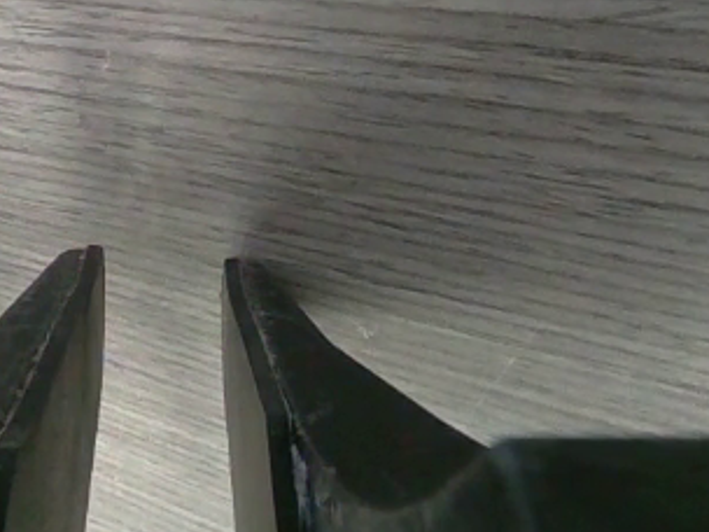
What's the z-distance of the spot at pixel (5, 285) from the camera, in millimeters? 180 mm
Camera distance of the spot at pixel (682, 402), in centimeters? 13.1 cm
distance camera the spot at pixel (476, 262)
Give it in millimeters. 133 mm
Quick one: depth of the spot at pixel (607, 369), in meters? 0.133 m
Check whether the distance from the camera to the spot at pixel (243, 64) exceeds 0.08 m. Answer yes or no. yes
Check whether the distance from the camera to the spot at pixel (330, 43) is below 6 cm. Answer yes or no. no
